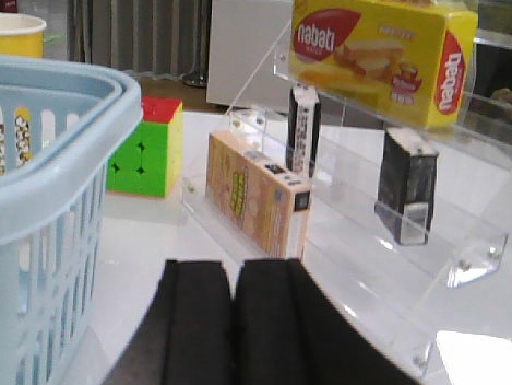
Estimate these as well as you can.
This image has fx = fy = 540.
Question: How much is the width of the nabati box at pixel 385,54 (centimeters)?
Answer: 9.4cm

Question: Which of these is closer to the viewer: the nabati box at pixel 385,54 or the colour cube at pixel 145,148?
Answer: the nabati box

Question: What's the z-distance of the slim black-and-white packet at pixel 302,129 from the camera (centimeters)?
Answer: 49.6cm

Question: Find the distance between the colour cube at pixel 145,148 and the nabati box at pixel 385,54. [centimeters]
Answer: 27.2cm

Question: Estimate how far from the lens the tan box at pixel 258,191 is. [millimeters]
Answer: 503mm

